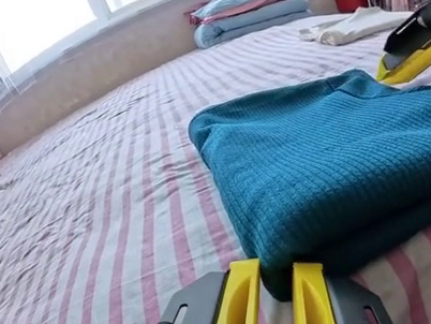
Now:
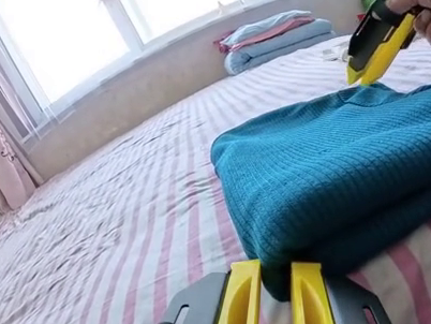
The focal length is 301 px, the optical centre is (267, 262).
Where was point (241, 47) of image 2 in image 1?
[214, 20]
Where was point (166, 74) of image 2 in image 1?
[133, 44]
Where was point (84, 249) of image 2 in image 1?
[52, 234]
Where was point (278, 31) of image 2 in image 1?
[252, 6]
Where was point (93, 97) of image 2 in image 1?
[56, 66]
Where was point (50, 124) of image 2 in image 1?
[10, 96]
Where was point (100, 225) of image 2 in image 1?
[68, 208]
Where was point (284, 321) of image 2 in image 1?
[287, 322]
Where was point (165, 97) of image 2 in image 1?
[131, 68]
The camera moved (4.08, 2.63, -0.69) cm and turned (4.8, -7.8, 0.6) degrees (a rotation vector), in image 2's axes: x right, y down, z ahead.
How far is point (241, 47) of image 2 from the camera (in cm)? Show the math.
Same point in image 1: (214, 20)
Lens distortion: too large to triangulate
Estimated depth ≈ 202.6 cm
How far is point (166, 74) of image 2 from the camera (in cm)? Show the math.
Same point in image 1: (133, 44)
Lens distortion: too large to triangulate
Estimated depth ≈ 252.8 cm
